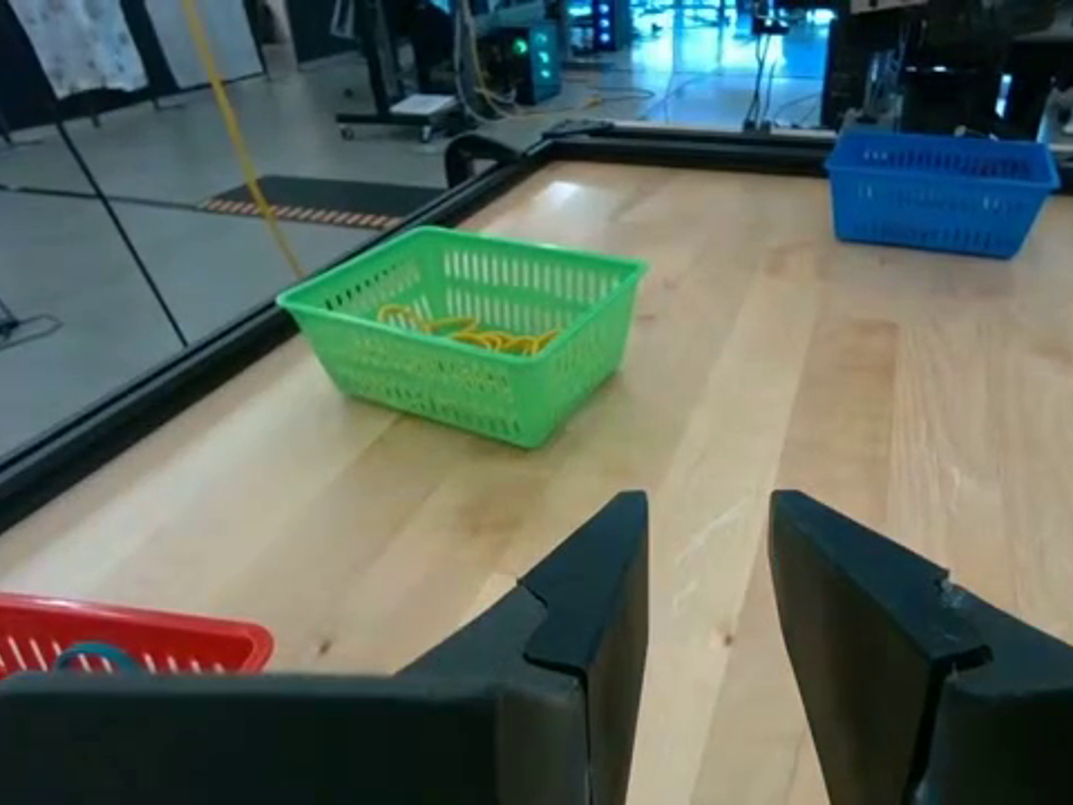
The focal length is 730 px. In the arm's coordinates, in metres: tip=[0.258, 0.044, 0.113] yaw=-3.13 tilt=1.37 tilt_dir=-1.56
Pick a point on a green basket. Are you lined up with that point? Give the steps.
Green basket: at (535, 289)
Where the gripper would land if lowered straight down: below the image
Error right in the image ≈ -0.073 m
Error up in the image ≈ 0.297 m
Image right, in the arm's axes = (cos(yaw), sin(yaw)) = (cos(-3.13), sin(-3.13)) = (-1.000, -0.012)
Image up, in the arm's axes = (-sin(yaw), cos(yaw)) = (0.012, -1.000)
Move = error right × image right + error up × image up = -0.073 × (-1.000, -0.012) + 0.297 × (0.012, -1.000) = (0.077, -0.296) m
Goal = tip + move = (0.258, 0.044) + (0.077, -0.296) = (0.335, -0.252) m
Length of the move = √(0.077² + (-0.296)²) = 0.306 m
Lined up (within 0.02 m)? 0.306 ≥ 0.02, so no
